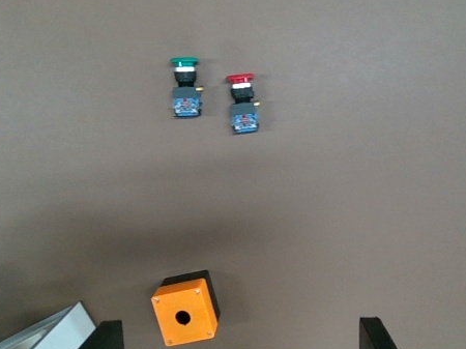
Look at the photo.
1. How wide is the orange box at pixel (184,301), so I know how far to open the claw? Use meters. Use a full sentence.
The orange box at pixel (184,301) is approximately 0.086 meters in width.
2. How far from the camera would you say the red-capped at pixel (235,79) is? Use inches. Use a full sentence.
The red-capped at pixel (235,79) is at a depth of 20.9 inches.
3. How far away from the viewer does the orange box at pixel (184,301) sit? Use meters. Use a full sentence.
The range from the camera to the orange box at pixel (184,301) is 0.557 meters.
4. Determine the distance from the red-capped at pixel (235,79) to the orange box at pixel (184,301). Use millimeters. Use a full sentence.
Between the red-capped at pixel (235,79) and the orange box at pixel (184,301), the distance is 313 millimeters.
